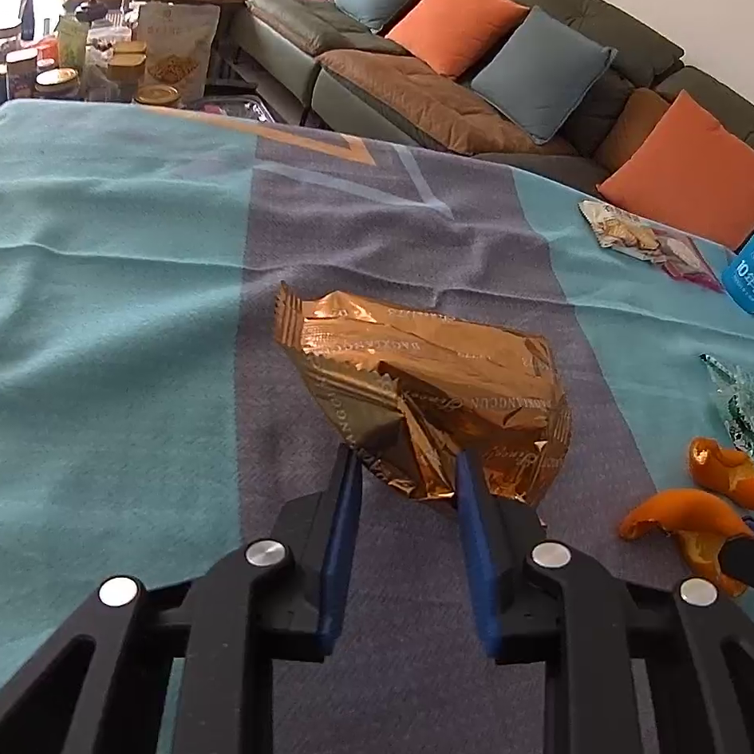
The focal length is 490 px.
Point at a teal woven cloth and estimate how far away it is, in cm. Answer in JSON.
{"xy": [48, 393], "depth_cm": 12.0}
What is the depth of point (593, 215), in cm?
33.0
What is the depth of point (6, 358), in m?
0.119
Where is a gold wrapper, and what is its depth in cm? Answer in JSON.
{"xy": [416, 386], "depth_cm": 12.2}
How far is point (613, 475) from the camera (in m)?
0.184
